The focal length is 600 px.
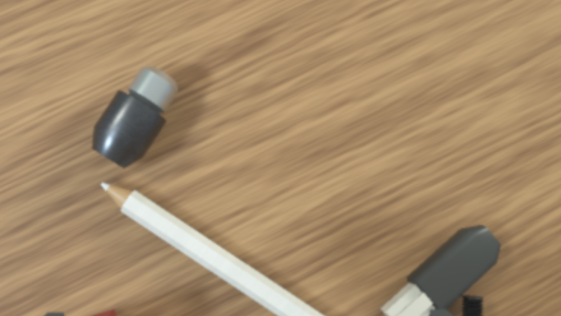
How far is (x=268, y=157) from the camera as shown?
23.1 cm

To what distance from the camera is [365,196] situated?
9.24 inches

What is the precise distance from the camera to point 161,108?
8.36 inches

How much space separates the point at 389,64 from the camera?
0.24 m

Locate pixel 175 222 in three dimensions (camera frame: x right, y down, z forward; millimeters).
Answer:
(-39, 24, 217)

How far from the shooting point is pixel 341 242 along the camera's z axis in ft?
0.76

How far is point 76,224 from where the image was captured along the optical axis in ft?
0.72

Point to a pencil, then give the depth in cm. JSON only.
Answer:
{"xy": [242, 277], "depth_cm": 21.7}

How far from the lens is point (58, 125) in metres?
0.22

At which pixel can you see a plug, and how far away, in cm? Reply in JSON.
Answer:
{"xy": [134, 117], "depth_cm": 20.4}

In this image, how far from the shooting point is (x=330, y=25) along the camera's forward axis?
0.24 metres

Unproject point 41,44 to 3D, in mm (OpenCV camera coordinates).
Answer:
(-92, -44, 223)
